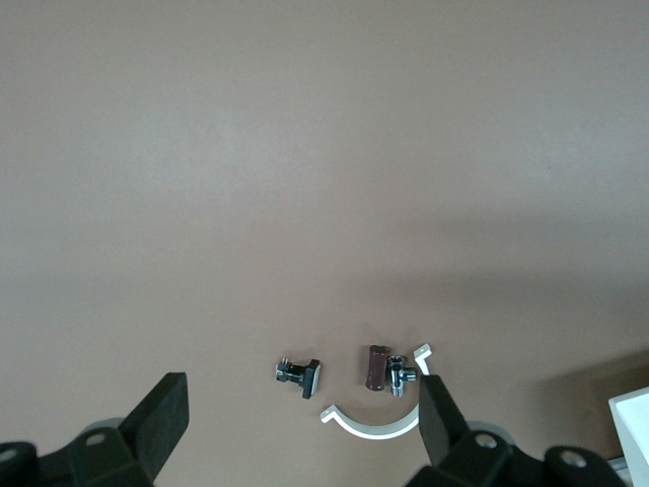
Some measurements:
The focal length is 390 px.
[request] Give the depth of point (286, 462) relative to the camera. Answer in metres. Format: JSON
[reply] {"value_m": 0.635}
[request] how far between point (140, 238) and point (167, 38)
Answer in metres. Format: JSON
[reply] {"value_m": 0.288}
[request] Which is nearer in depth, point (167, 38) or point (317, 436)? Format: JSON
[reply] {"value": "point (167, 38)"}
